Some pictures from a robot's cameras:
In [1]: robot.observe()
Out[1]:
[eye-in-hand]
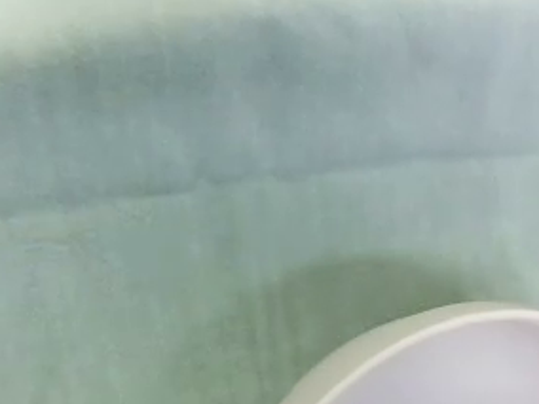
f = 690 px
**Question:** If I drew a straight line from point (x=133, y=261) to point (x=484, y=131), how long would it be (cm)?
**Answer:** 11

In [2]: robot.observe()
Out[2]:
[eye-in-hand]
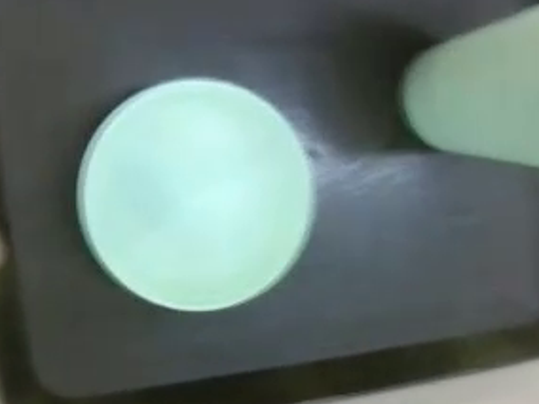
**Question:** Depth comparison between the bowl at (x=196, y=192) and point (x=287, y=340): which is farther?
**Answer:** point (x=287, y=340)

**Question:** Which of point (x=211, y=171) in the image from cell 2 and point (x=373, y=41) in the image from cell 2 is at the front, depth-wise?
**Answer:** point (x=211, y=171) in the image from cell 2

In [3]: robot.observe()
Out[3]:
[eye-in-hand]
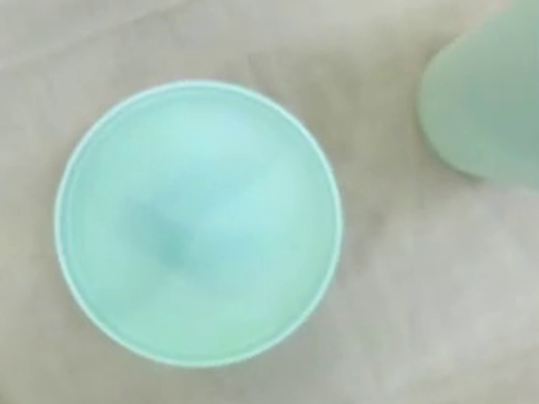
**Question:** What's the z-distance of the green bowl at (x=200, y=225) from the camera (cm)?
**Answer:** 29

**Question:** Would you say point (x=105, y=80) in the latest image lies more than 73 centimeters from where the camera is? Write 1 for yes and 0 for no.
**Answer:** 0

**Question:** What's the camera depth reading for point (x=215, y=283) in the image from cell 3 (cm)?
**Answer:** 29

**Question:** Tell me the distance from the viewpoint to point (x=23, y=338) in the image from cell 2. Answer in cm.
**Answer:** 37

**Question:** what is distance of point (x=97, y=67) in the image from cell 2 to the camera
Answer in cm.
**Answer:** 37

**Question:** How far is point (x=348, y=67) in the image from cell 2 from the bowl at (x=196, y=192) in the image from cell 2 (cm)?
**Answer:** 14

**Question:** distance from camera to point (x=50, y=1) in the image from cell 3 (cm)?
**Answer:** 29

